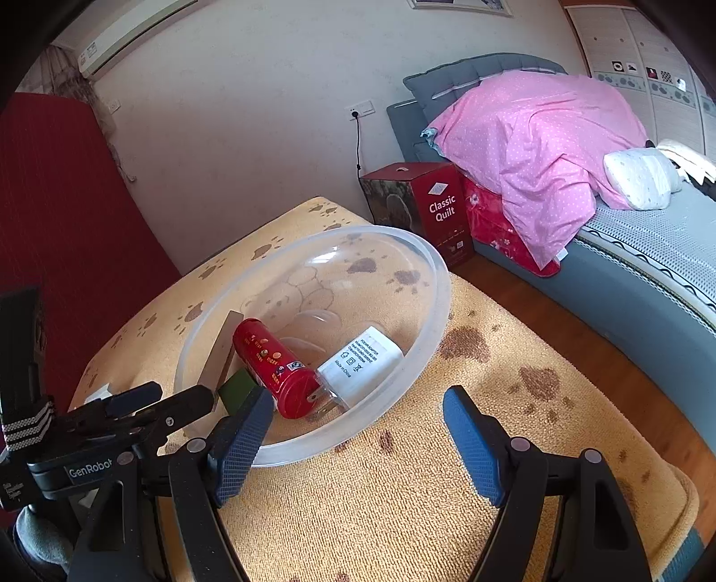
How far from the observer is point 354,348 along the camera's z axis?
0.518 feet

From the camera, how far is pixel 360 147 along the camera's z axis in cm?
141.1

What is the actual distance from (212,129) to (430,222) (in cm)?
127.9

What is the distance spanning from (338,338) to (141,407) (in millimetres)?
184

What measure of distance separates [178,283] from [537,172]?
110.0cm

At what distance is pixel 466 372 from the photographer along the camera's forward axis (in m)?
0.146

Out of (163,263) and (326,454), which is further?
(163,263)

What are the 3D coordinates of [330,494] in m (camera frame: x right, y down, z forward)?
(-0.015, 0.091, 0.120)

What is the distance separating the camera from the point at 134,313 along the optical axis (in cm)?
83.4

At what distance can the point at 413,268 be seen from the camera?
0.232 metres

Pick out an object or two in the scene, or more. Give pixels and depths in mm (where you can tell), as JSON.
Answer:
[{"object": "clear plastic bowl", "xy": [429, 309]}, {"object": "white power adapter", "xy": [358, 363], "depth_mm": 150}, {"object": "red can", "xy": [275, 363], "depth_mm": 158}]

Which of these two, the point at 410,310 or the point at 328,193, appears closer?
the point at 410,310

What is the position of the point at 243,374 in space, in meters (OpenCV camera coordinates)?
(-0.081, 0.041, 0.178)

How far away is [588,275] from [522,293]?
357 millimetres

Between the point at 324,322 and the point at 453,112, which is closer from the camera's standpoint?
the point at 324,322

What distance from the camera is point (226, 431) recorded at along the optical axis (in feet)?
0.257

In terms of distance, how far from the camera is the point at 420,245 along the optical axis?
19.0 centimetres

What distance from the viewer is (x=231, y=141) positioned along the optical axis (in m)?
1.171
